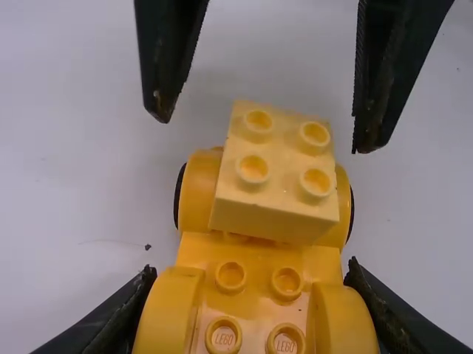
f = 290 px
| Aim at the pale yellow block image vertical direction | up |
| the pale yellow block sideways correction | 0.8 centimetres right |
